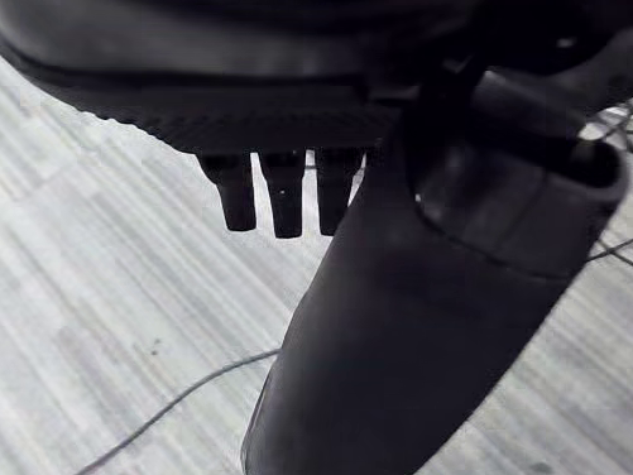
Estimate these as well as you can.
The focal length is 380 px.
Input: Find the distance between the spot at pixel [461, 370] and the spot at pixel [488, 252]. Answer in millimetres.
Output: 45
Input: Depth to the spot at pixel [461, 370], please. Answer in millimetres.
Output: 94
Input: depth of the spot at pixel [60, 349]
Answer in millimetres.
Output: 606
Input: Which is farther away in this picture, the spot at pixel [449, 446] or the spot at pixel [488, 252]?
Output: spot at pixel [449, 446]
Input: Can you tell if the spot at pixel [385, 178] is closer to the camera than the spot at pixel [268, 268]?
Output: Yes
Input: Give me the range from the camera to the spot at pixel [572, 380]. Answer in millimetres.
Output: 612
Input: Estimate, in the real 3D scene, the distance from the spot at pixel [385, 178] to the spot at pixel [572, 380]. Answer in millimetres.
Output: 720
